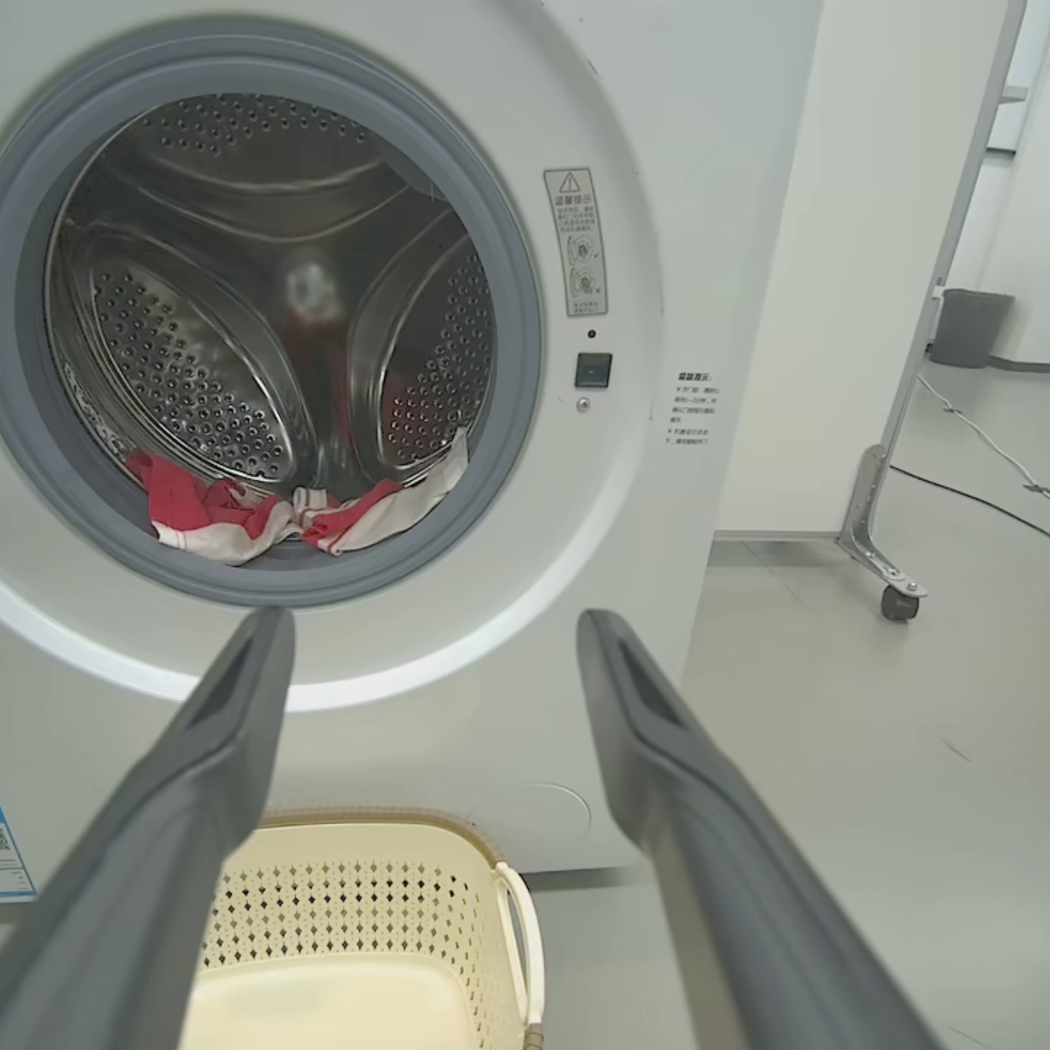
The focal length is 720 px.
Give three numbers, x, y, z, in centimetres: the position of the grey rubber seal relative to the camera, with axes x right, y down, z forward.
(-12.1, -26.4, 35.9)
